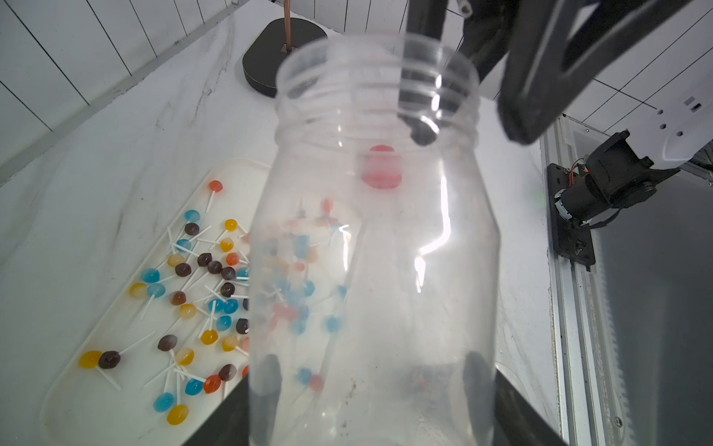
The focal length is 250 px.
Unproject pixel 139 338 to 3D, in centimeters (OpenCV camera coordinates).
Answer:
(-22.1, 10.3, 24.1)

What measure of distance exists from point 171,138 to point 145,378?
0.276 m

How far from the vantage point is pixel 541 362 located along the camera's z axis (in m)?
0.328

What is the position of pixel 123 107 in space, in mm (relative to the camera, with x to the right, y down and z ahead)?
(-343, -152, 349)

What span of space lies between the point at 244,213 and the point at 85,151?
0.206 metres

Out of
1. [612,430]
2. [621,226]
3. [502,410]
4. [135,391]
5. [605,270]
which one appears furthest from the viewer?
[621,226]

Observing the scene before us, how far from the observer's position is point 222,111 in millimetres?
384

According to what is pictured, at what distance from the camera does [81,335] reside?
234 millimetres

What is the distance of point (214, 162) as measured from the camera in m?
0.341

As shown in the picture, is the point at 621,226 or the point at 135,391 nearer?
the point at 135,391

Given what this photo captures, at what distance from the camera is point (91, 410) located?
21.3 centimetres

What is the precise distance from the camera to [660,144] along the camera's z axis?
0.317 metres

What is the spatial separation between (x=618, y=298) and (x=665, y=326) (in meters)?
0.084

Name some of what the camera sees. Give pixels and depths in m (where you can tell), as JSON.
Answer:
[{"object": "jar", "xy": [378, 239]}, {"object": "candies", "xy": [214, 267], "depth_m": 0.275}, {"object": "white tray", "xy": [77, 409], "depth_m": 0.212}]

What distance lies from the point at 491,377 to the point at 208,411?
0.871ft

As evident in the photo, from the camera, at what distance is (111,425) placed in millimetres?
212

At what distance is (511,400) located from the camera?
0.070m

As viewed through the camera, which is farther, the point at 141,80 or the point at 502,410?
the point at 141,80
